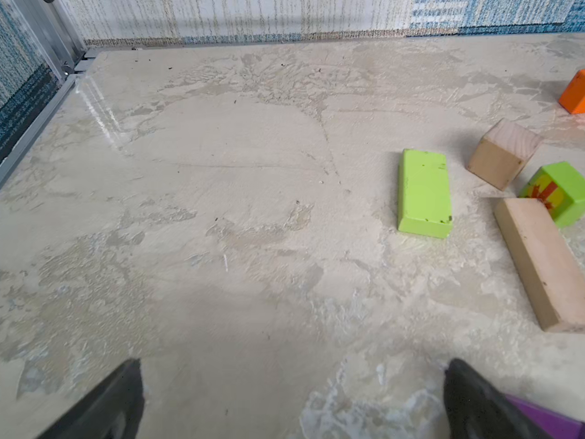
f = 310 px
Query: I'm trying to aim at the purple brick at (582,436) — tell me the sideways and up/down shift.
a) 108 mm left, then 39 mm down
b) 108 mm right, then 39 mm down
c) 108 mm left, then 39 mm up
d) 108 mm right, then 39 mm up
Result: b)
